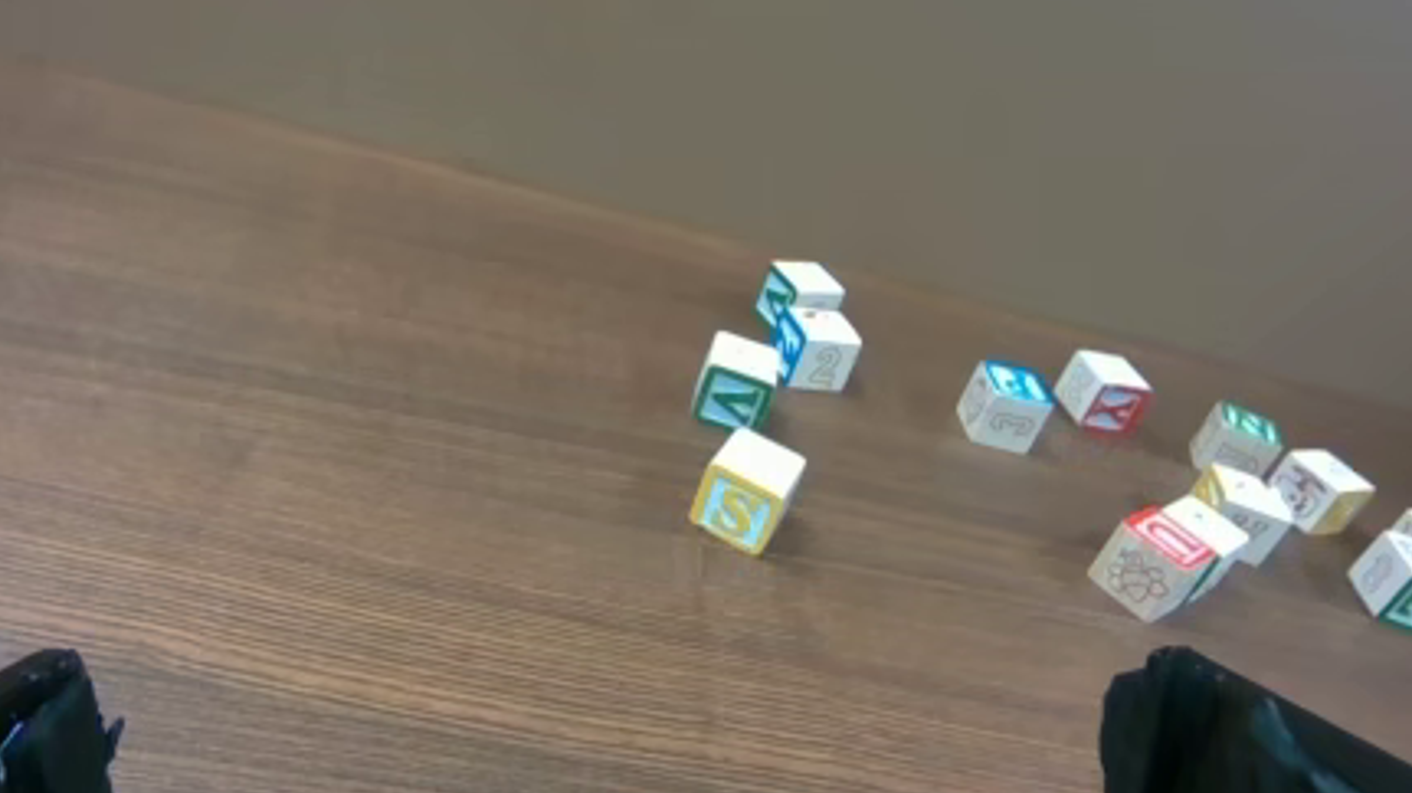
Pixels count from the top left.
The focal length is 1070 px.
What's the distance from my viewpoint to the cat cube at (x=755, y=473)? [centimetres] 38.6 cm
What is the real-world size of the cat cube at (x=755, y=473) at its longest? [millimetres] 42 mm
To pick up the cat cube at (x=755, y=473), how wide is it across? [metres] 0.029 m
